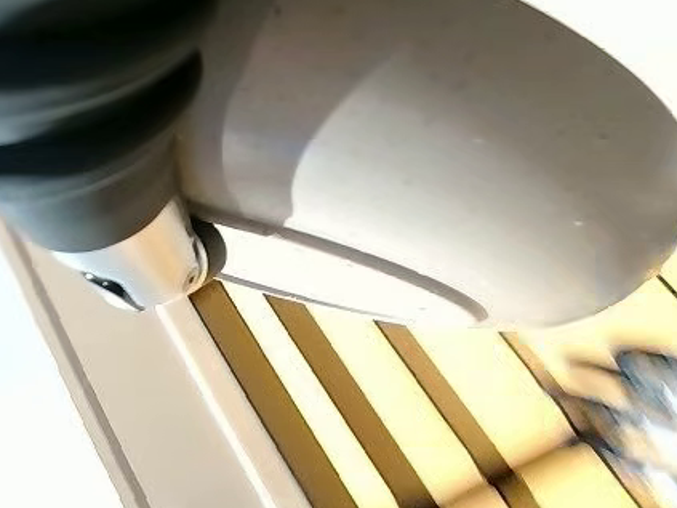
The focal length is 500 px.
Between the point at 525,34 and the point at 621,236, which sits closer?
the point at 525,34

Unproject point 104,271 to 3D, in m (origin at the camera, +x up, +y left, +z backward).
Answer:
(-0.003, 0.045, -0.092)

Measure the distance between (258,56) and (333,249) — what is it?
0.044 metres

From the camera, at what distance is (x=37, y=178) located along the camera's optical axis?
0.193 ft

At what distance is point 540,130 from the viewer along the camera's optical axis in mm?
84

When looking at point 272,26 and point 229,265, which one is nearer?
point 272,26

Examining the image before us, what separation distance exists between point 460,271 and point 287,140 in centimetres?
4.5

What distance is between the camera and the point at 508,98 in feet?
0.259

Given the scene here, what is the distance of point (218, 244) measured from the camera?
103 mm

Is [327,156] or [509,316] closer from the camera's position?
[327,156]

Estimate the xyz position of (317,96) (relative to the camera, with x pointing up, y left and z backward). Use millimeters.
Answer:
(23, 3, -73)

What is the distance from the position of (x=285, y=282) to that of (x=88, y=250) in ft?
0.257

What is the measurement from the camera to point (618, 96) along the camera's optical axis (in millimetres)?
87

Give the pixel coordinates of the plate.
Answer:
(448,186)

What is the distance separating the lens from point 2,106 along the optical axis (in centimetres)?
4.9

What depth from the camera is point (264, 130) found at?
0.252ft

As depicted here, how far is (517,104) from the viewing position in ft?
0.262

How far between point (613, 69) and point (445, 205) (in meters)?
0.033
